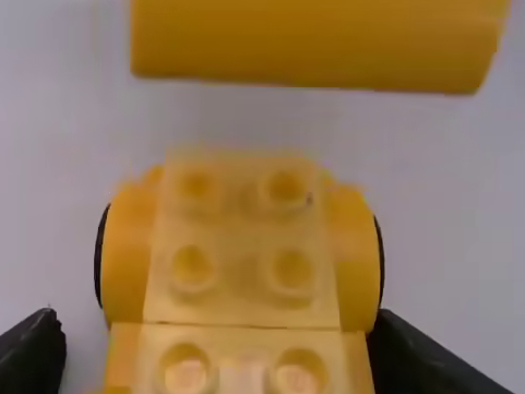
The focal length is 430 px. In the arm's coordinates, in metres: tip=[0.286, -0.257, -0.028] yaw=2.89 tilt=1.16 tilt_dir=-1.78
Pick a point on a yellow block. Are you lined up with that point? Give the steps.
Yellow block: pixel (385, 0)
Where the gripper would land if lowered vertically: (211, 333)
Gap right in the image ≈ 0.026 m
Gap up in the image ≈ 0.015 m
Image right, in the arm's axes = (cos(yaw), sin(yaw)) = (cos(2.89), sin(2.89)) = (-0.969, 0.249)
Image up, in the arm's axes = (-sin(yaw), cos(yaw)) = (-0.249, -0.969)
Move = gap right * image right + gap up * image up = 0.026 * (-0.969, 0.249) + 0.015 * (-0.249, -0.969) = (-0.029, -0.008) m
Goal = tip + move = (0.286, -0.257) + (-0.029, -0.008) = (0.257, -0.265) m
Length of the move = sqrt((-0.029)^2 + (-0.008)^2) = 0.030 m
Lined up (within 0.02 m)? 0.030 >= 0.02, so no
